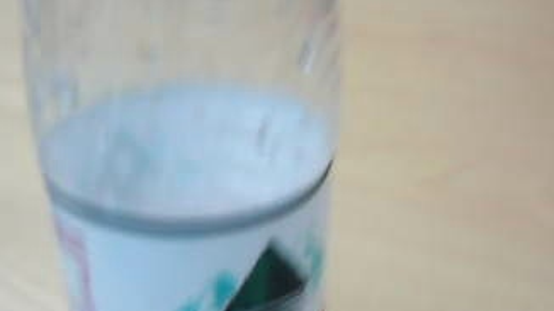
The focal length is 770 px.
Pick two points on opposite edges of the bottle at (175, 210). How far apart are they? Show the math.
True span ≈ 5.6 cm
Edge pixels: (52, 212), (326, 208)
Apparent span = √((326 − 52)² + (212 − 208)²) = 274 px
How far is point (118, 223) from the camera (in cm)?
14.8
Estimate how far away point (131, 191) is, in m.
0.144
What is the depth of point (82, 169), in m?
0.147
